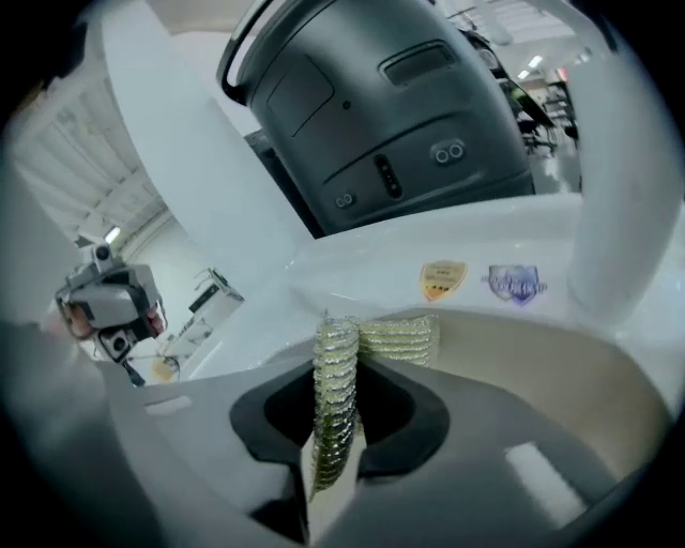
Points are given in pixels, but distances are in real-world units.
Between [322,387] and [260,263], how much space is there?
13.35 inches

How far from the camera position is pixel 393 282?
150mm

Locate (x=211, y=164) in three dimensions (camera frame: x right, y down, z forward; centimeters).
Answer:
(-29.5, -24.4, 26.2)

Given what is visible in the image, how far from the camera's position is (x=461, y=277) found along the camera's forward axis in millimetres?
107

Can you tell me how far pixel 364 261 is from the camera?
19.9cm

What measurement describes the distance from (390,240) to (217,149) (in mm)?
433

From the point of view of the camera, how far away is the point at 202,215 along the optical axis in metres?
0.270

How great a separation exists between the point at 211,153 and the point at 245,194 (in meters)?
0.135

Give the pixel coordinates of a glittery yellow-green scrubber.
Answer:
[395,338]

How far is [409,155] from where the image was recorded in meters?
0.232

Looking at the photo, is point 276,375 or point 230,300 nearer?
point 276,375

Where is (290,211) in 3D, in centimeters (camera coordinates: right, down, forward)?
(-13.0, -15.4, 38.1)

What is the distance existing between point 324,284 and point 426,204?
0.788 ft

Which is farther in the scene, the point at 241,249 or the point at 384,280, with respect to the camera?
the point at 241,249

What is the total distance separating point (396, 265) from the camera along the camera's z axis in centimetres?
16.0

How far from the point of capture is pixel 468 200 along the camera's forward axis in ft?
0.756

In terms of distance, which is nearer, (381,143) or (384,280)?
(384,280)

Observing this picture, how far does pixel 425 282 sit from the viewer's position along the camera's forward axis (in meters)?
0.127
